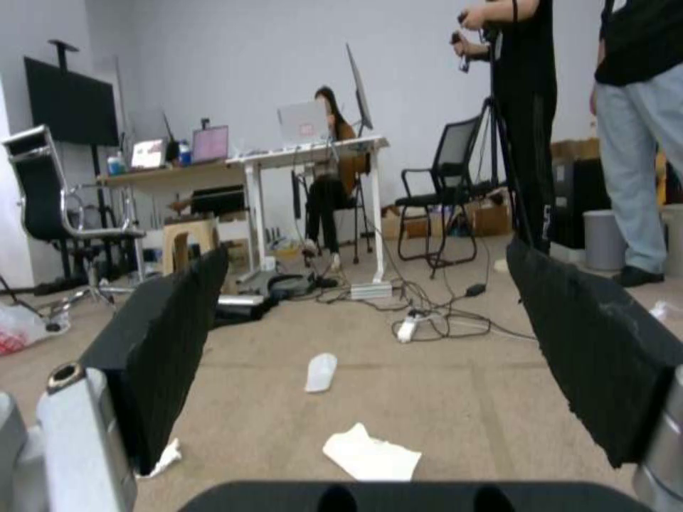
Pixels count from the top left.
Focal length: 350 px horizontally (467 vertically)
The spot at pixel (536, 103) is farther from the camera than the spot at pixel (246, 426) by 3 ft.
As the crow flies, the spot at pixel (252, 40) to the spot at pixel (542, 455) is 16 ft.
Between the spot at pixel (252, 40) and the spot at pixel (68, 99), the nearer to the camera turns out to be the spot at pixel (68, 99).
